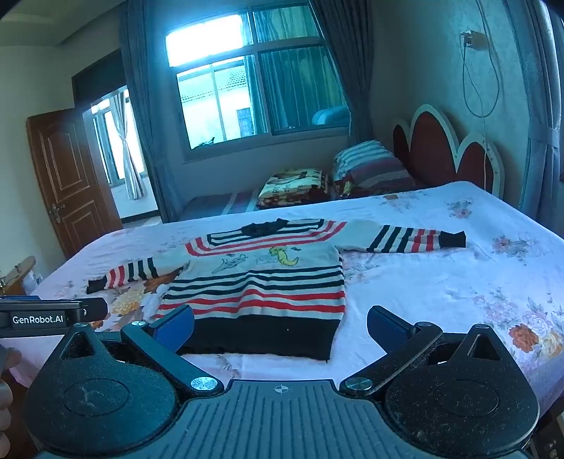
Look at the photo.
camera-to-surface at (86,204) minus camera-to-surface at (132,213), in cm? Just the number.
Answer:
-168
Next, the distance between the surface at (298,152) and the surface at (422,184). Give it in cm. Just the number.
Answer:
113
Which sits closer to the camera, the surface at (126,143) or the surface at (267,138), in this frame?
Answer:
surface at (267,138)
